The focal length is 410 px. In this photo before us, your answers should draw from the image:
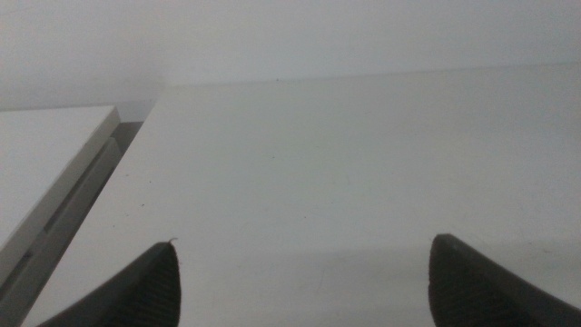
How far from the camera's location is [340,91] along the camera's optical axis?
23.67 inches

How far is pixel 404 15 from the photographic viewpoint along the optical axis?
1.900 ft

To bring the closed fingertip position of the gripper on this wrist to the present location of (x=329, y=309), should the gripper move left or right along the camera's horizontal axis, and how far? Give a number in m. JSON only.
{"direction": "right", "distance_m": 0.024}

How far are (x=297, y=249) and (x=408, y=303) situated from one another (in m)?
0.096

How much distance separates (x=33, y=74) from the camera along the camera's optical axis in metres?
0.639

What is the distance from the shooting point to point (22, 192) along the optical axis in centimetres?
43.9

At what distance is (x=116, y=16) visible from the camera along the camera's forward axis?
1.931 feet

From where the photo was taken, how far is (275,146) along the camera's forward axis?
0.483 m

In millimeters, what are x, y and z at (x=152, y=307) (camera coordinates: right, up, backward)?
(-33, -35, -99)

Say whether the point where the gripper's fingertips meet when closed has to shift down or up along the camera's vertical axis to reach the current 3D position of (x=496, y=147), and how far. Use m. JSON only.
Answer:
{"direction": "up", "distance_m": 0.049}

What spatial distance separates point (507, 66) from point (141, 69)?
556 mm

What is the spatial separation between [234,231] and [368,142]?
198 millimetres

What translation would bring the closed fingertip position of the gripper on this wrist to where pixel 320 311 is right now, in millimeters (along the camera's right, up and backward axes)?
(17, -72, -170)

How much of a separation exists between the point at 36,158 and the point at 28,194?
0.080 metres

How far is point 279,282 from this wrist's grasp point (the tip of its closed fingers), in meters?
0.202

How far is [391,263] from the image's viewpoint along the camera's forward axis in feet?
1.053

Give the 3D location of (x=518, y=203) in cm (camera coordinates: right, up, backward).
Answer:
(20.4, -3.6, -36.9)

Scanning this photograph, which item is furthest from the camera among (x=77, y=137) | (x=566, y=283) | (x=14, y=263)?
(x=77, y=137)

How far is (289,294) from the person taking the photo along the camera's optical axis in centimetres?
30.3

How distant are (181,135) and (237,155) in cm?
9.6

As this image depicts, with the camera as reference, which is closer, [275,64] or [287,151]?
[287,151]

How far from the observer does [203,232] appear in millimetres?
366

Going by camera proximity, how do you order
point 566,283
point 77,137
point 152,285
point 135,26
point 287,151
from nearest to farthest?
1. point 152,285
2. point 566,283
3. point 287,151
4. point 77,137
5. point 135,26

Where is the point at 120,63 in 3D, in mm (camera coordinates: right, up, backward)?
(-258, 153, -629)

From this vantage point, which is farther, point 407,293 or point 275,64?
point 275,64

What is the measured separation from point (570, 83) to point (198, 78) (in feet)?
1.760

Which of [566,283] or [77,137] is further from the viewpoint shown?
[77,137]
